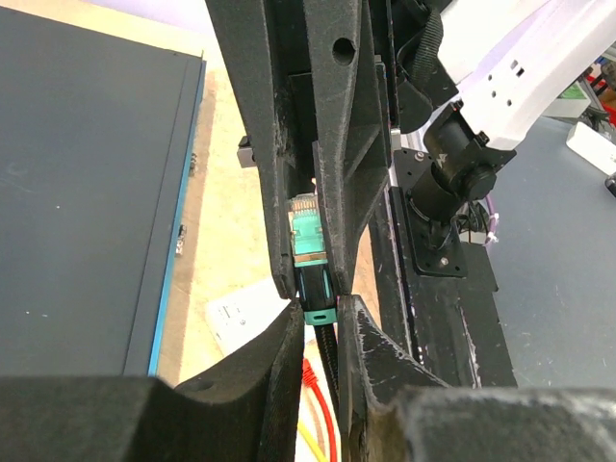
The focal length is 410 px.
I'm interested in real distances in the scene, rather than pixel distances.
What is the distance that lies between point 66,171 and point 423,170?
40.1 cm

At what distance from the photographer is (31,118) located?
391mm

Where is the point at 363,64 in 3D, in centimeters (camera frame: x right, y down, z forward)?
(2.2, -6.4, 15.9)

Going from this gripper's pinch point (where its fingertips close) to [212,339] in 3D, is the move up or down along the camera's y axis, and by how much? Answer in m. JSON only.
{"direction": "down", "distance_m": 0.069}

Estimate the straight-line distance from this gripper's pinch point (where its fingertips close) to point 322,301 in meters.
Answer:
0.012

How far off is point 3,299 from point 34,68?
0.796 feet

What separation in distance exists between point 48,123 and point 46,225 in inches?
4.33

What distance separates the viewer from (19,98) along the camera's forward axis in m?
0.399

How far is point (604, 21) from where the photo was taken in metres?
0.293

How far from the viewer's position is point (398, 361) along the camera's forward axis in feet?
0.279

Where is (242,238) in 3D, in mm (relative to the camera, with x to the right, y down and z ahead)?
(-66, 8, 435)

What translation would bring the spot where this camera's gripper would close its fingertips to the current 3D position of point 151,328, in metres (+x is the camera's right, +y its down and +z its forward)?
(-0.122, 0.047, 0.171)

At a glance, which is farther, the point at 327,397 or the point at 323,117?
the point at 327,397

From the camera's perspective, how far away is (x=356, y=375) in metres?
0.080

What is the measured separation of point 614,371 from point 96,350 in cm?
55.4

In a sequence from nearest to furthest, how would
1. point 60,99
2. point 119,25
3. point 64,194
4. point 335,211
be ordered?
point 335,211
point 64,194
point 60,99
point 119,25

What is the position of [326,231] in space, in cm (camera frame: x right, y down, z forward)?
(0.6, 0.0, 13.1)

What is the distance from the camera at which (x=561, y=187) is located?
2.152 ft

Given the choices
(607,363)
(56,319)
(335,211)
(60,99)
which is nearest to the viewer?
(335,211)

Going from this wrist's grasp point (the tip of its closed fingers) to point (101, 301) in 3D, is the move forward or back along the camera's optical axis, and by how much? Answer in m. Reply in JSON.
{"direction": "forward", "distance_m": 0.172}

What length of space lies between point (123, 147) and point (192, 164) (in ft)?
0.254

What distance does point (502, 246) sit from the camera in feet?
1.741

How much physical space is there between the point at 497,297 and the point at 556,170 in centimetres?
34.5

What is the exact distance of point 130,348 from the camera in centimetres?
30.7

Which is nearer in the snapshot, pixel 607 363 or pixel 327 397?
pixel 327 397

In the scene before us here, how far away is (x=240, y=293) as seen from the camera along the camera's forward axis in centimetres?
37.5
